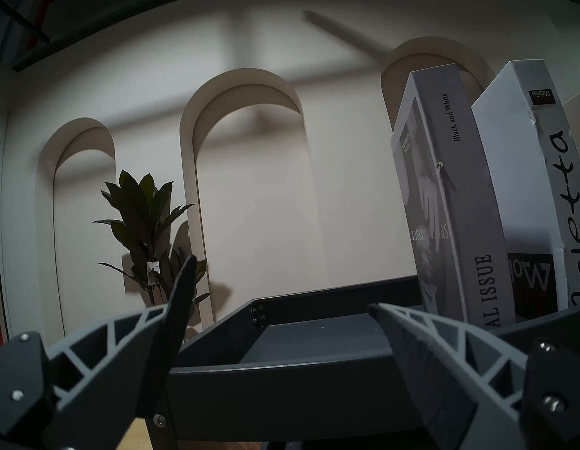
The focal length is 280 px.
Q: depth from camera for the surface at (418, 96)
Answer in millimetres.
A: 216 millimetres
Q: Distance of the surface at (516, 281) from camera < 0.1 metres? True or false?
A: False
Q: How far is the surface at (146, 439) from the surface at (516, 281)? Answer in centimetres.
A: 47.8 centimetres
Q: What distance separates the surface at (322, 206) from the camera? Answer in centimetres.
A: 156.5 centimetres
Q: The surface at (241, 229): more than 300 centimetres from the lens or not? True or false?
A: False
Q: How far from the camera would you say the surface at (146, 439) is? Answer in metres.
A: 0.298 metres
